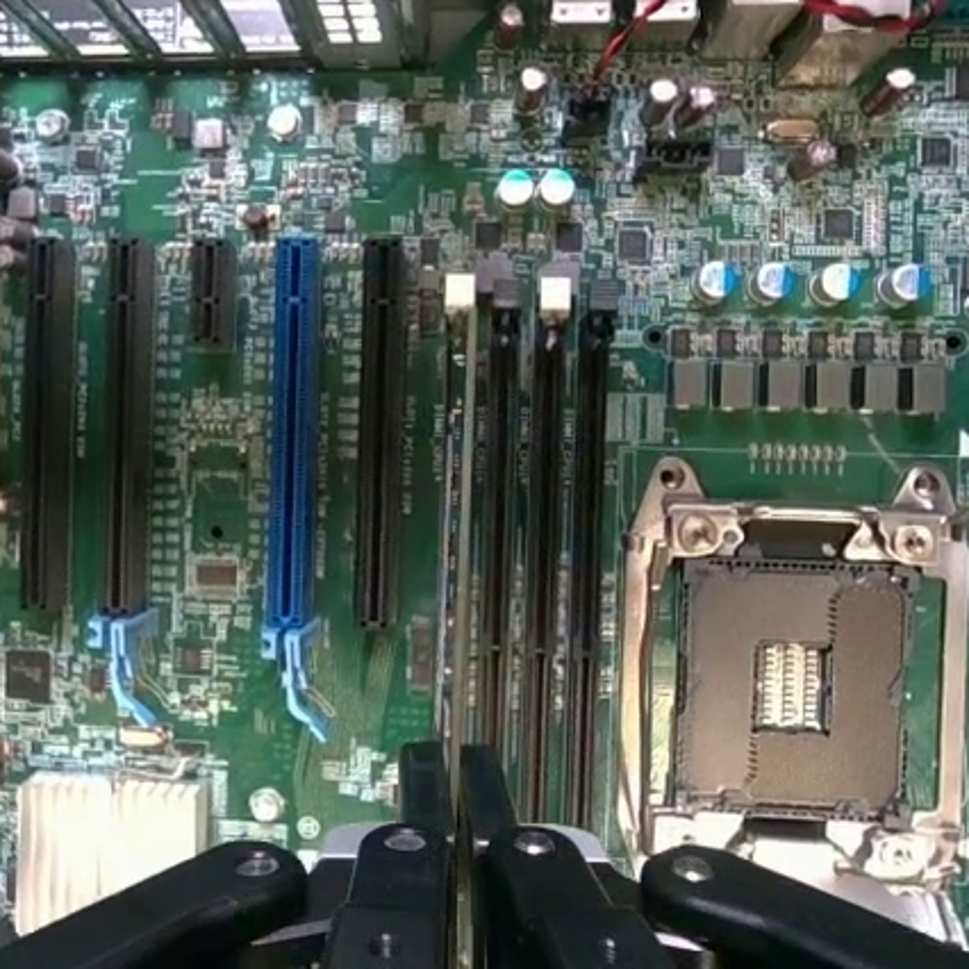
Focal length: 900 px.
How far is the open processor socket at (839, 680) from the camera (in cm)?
20.2
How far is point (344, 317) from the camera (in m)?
0.215
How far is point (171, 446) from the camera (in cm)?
22.0
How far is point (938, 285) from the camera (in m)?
0.202
